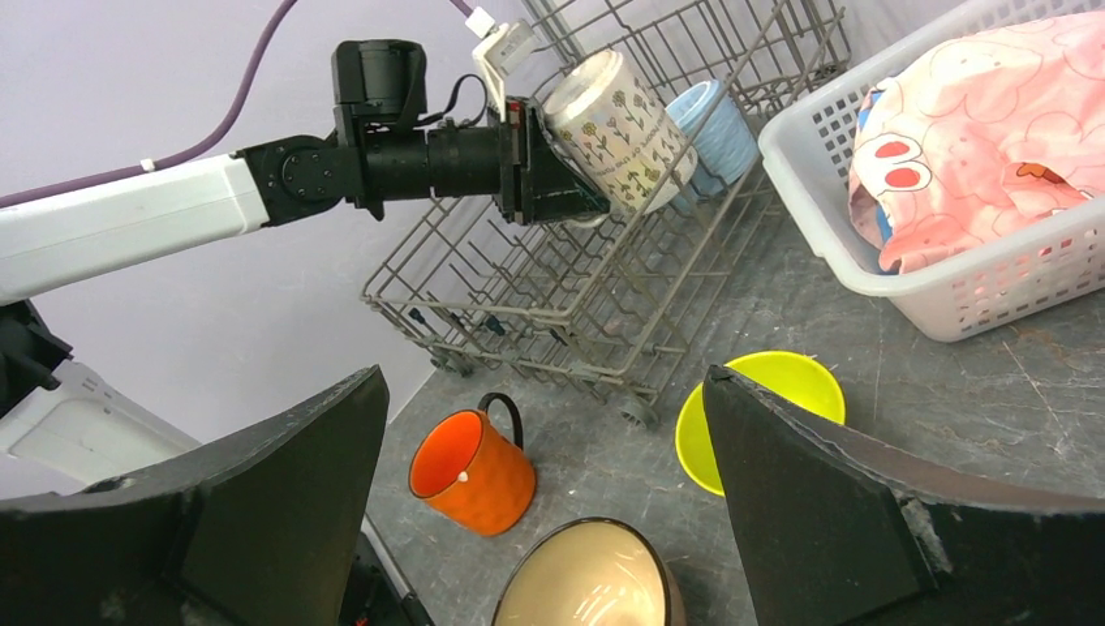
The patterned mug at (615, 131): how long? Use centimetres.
13.6 cm
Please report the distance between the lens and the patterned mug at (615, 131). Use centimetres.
45.6 cm
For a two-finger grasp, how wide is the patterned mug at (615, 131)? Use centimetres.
8.6 cm
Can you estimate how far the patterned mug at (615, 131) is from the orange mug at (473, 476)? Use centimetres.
30.6 cm
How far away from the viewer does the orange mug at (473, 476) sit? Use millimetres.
468 mm
